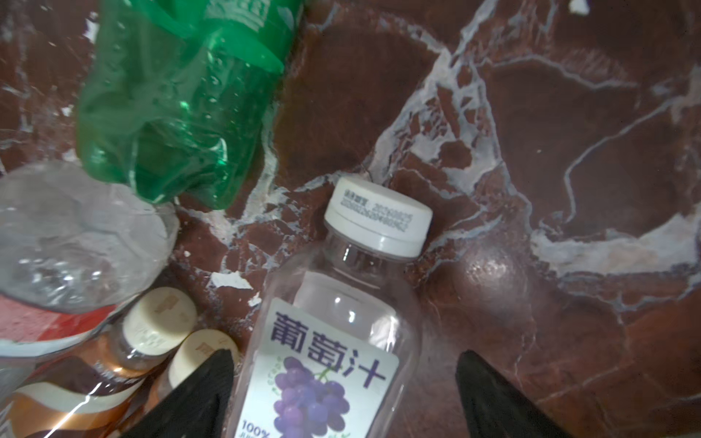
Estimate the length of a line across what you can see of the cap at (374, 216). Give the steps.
Physical span ≈ 3.9 cm
Edge pixels: (330, 200), (425, 236)
Span in the image = sqrt((425 - 330)^2 + (236 - 200)^2) = 102 px
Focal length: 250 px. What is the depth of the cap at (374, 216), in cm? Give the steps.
Depth = focal length * physical span / span in the image = 250 * 3.9 / 102 = 9.6 cm
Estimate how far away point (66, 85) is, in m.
0.154
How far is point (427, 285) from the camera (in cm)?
12.4
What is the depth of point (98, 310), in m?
0.105
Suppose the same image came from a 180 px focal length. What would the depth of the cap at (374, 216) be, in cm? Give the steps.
Depth = focal length * physical span / span in the image = 180 * 3.9 / 102 = 6.9 cm
